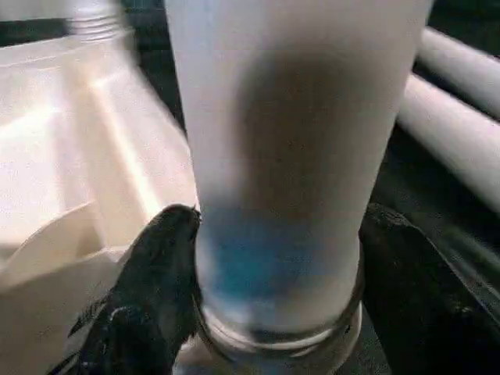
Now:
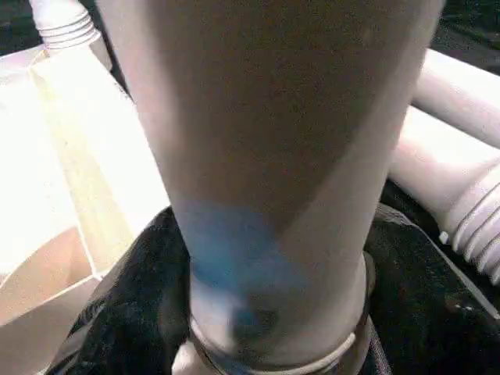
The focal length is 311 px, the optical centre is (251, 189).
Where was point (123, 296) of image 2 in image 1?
on the gripper
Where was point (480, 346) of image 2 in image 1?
on the gripper
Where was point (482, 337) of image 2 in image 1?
on the gripper
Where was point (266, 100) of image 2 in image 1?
moved
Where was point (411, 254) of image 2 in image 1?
on the gripper
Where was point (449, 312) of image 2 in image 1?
on the gripper
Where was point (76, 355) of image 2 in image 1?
on the gripper
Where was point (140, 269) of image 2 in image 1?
on the gripper
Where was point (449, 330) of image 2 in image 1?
on the gripper
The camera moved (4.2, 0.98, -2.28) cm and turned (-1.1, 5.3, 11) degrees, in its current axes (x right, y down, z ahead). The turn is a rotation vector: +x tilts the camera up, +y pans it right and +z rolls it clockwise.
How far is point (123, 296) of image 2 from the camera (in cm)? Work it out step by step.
Same point in image 1: it moves with the camera, so can't triangulate
Depth ≈ 6.3 cm
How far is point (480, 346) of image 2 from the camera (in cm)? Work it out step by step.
Same point in image 1: it moves with the camera, so can't triangulate
Depth ≈ 5.7 cm
